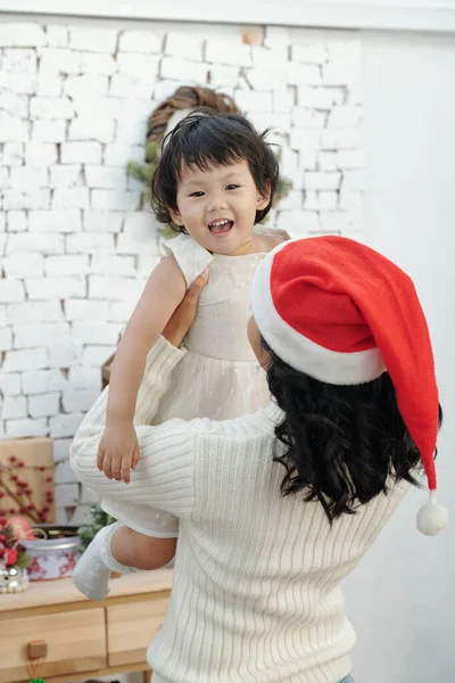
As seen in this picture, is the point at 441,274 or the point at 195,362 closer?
the point at 195,362

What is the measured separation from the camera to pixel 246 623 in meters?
1.20

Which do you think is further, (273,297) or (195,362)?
(195,362)

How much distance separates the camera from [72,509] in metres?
2.51

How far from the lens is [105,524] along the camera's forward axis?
2260 millimetres

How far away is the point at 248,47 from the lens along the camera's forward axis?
2.59m

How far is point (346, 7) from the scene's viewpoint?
2.65 metres

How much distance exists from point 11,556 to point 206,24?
60.0 inches

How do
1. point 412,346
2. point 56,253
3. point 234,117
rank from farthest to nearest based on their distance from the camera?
1. point 56,253
2. point 234,117
3. point 412,346

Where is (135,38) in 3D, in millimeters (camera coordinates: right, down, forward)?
(-251, -831, 2486)

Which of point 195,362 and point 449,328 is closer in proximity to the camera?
point 195,362

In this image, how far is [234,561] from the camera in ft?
3.83

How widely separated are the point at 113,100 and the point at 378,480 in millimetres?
1680

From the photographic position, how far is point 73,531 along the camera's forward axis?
91.5 inches

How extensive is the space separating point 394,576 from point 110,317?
1.20m

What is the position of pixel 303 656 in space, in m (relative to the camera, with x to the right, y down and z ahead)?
(0.10, 0.43, 1.24)

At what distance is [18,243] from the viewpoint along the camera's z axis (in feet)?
7.98

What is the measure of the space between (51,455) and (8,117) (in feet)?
2.95

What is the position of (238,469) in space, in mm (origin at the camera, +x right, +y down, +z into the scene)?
(13, 157, 1114)

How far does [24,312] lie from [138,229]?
1.28 feet

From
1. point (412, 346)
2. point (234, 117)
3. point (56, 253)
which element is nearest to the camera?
point (412, 346)

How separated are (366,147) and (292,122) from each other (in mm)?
256

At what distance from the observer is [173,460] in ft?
3.74
